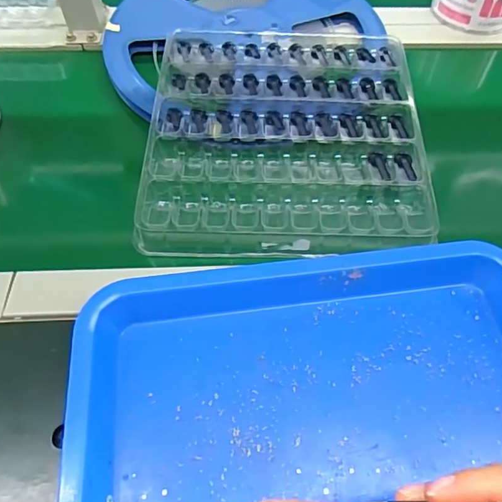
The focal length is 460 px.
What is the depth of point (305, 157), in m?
0.43
